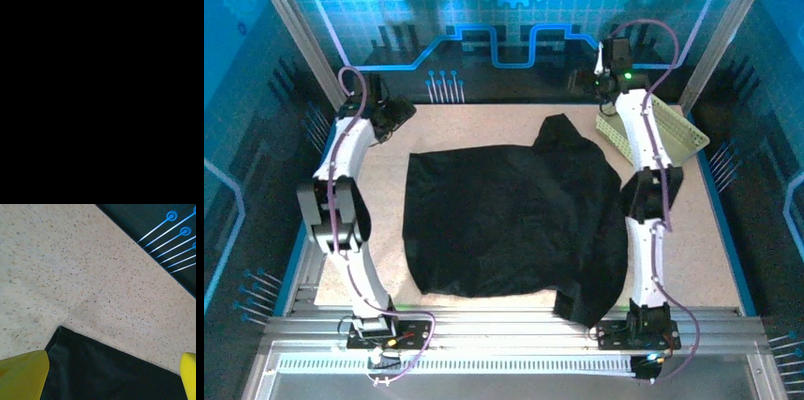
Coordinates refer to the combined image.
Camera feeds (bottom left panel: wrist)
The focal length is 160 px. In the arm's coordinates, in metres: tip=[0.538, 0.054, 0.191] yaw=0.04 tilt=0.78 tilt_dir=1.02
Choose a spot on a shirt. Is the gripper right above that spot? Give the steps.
Shirt: pixel (111, 375)
Going straight down, the gripper lands at: (60, 339)
Error right in the picture ≈ 0.088 m
Error up in the picture ≈ -0.065 m
Picture right, in the arm's axes = (cos(yaw), sin(yaw)) = (cos(0.04), sin(0.04)) = (0.999, 0.040)
Picture up, in the arm's axes = (-sin(yaw), cos(yaw)) = (-0.040, 0.999)
Move = error right × picture right + error up × picture up = 0.088 × (0.999, 0.040) + (-0.065) × (-0.040, 0.999) = (0.091, -0.061) m
Target = tip + move = (0.538, 0.054) + (0.091, -0.061) = (0.629, -0.007) m
Distance to move = √(0.091² + (-0.061)²) = 0.110 m
Lined up (within 0.02 m)? 0.110 ≥ 0.02, so no
